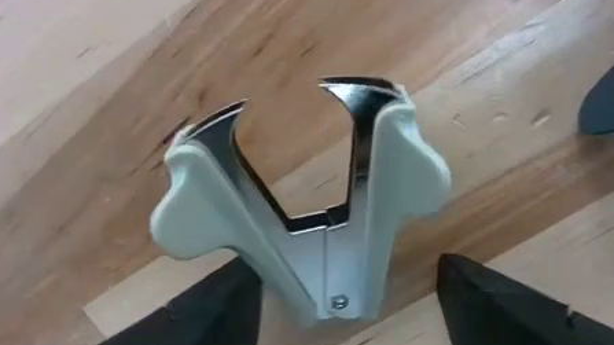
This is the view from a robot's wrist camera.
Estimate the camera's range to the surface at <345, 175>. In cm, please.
I'd say 10.4cm.
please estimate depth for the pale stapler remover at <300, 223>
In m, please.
0.090m.
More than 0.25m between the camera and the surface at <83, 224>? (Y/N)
N.
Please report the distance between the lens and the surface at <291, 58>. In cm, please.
That's 10.0cm.
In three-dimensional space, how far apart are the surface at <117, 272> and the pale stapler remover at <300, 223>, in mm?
~54mm
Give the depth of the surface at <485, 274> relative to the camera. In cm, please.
8.8cm or so.
